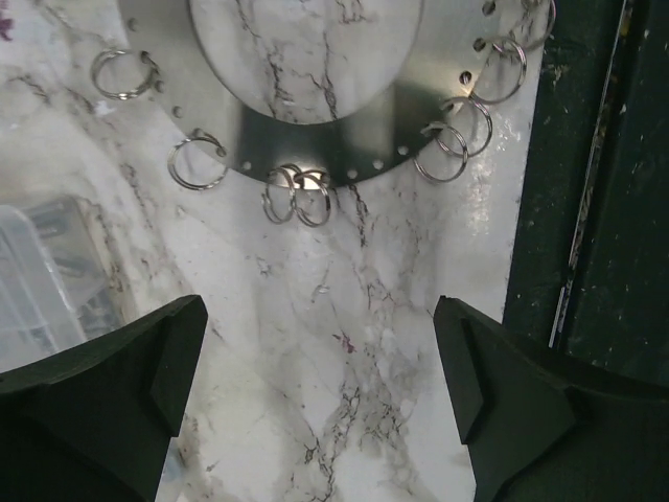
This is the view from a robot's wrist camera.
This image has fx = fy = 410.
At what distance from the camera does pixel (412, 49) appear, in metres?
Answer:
0.152 m
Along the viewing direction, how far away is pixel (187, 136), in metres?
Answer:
0.174 m
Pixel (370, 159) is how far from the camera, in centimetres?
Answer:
17.0 cm
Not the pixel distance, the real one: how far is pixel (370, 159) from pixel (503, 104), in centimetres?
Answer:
5.5 cm
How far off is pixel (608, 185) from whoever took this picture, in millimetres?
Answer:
167 mm
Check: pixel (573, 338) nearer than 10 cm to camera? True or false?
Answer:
False
